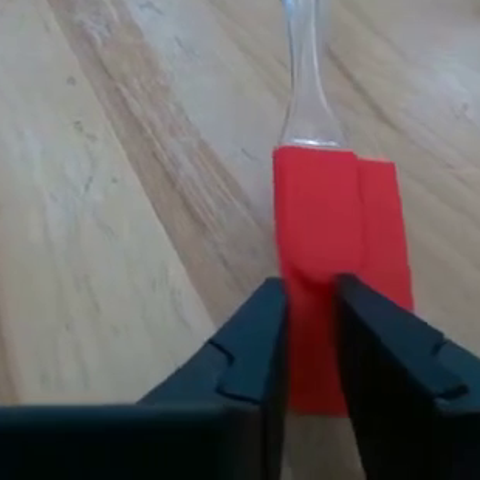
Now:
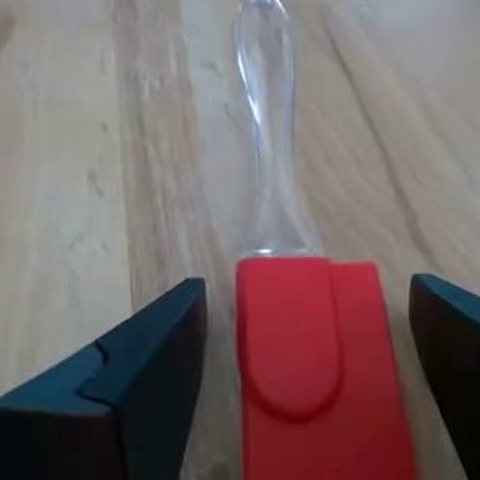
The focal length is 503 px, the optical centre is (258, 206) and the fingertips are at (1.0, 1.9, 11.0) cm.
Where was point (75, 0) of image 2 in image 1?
out of view
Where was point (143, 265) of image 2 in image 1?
[156, 185]
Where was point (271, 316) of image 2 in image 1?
[307, 200]
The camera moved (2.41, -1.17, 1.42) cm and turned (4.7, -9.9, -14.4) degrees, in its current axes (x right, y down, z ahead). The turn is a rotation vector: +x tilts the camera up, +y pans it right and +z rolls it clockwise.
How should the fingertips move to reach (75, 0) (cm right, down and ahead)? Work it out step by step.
In image 1: out of view, so can't triangulate
Estimated depth ≈ 17.6 cm
Right of the camera = (x − centre x) × depth ÷ focal length = (75 − 258) × 17.6 ÷ 503 = -6.4 cm
Down from the camera = (y − centre y) × depth ÷ focal length = (0 − 206) × 17.6 ÷ 503 = -7.2 cm
From the fingertips = (right, down, depth) − fingertips = (-6.4, -7.2, 17.6) − (1.0, 1.9, 11.0) = (-7.4, -9.1, 6.6) cm
Between the fingers? no
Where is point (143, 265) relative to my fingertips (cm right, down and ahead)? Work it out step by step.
In image 1: (156, 185)
Lens distortion: small
With the camera's turn undone = (156, 185) rotated by (-4.7, 9.9, 14.4) degrees = (247, 213)
Parallax in x = 247 − 143 = 104 px
Pixels from centre = 247 − 258 = -11 px
Depth = (focal length × move right − pixels from centre × move ahead) ÷ parallax = (503 × 2.41 − (-11) × 1.42) ÷ 104 = (1212.23 − (-15.62)) ÷ 104 = 1227.85 ÷ 104 = 11.8 cm
Right of the camera = (x − centre x) × depth ÷ focal length = (143 − 258) × 11.8 ÷ 503 = -2.7 cm
Down from the camera = (y − centre y) × depth ÷ focal length = (265 − 206) × 11.8 ÷ 503 = 1.4 cm
From the fingertips = (right, down, depth) − fingertips = (-2.7, 1.4, 11.8) − (1.0, 1.9, 11.0) = (-3.7, -0.5, 0.8) cm
Between the fingers? maybe
